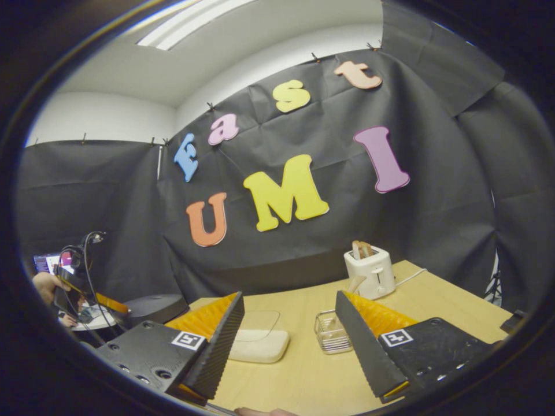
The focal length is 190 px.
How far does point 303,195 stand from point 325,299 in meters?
0.488

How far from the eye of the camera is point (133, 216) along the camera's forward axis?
1.004 meters

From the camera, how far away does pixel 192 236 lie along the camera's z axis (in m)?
1.067

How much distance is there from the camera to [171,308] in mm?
364

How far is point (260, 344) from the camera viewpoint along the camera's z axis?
0.363 metres

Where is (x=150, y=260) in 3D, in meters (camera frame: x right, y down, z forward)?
(-0.832, 0.363, 0.986)

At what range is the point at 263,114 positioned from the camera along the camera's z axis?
0.942 m

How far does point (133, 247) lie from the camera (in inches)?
36.32

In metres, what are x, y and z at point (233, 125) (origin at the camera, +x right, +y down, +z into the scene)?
(-0.270, -0.581, 1.045)

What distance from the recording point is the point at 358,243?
0.617m

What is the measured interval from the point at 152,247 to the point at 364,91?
62.87 inches

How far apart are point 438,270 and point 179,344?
897 millimetres

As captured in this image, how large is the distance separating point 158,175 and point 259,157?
902 millimetres

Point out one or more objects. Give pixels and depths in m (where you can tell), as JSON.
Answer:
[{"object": "rice dish", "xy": [259, 344], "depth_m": 0.367}, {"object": "toaster", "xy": [371, 272], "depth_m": 0.476}, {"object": "cooker", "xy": [154, 309]}, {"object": "chopstick holder", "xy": [330, 331]}]

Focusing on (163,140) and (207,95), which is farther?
(207,95)

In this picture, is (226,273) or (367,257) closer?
(367,257)

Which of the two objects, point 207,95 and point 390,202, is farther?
point 207,95

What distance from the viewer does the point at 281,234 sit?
2.784ft
